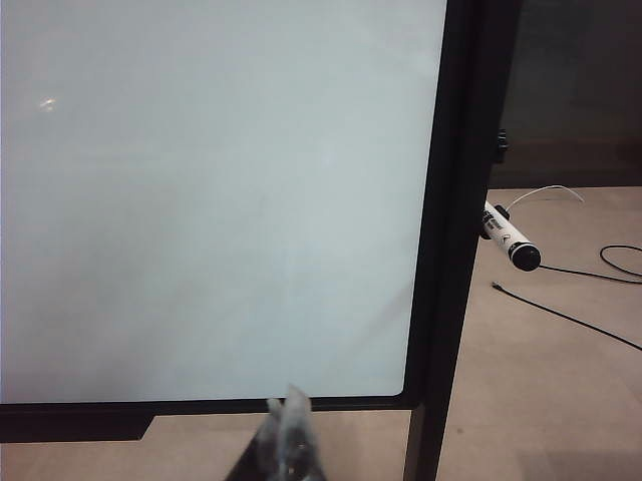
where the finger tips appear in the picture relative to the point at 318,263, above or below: Below.
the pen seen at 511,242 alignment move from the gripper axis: Right 11 centimeters, down 6 centimeters.
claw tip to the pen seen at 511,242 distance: 21 centimeters.
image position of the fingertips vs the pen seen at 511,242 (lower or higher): Lower.
